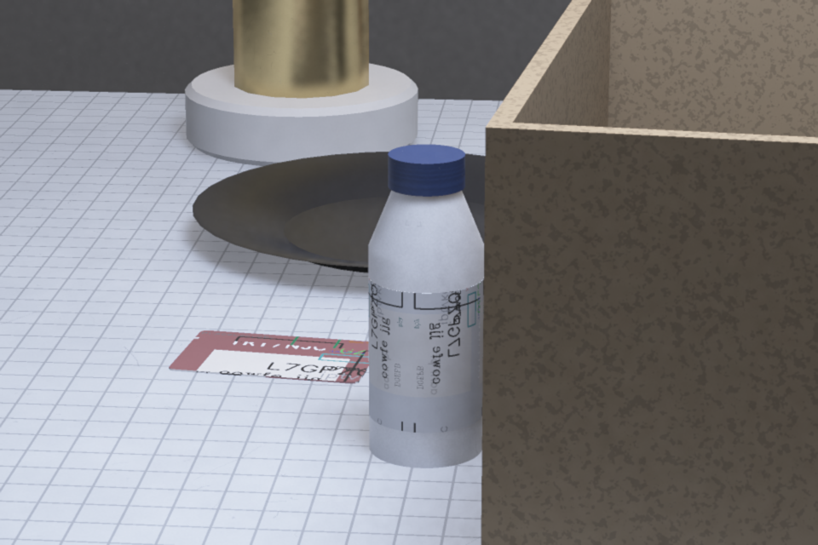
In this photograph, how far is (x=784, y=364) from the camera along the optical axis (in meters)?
0.785

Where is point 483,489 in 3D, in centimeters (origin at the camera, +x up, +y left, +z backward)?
(-7.4, -2.5, -81.8)

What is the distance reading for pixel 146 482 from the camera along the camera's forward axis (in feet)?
3.073

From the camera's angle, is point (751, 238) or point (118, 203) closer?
point (751, 238)

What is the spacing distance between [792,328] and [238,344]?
0.369 m

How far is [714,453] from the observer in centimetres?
79.8

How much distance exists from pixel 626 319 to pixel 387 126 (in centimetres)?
62.2

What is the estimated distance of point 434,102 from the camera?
1539mm

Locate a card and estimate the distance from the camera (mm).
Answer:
(274, 357), 1073 mm

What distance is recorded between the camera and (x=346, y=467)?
3.120 feet

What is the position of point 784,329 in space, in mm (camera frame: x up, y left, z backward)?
(-19, -122, -781)

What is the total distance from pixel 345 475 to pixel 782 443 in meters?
0.212

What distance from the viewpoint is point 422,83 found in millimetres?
4468

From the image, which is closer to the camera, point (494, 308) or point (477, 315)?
point (494, 308)

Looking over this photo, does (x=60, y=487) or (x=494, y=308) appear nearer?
(x=494, y=308)

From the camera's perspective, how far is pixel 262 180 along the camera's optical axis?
1.305 m

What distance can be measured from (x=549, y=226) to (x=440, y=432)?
18.1 centimetres

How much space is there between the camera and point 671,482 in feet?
2.639
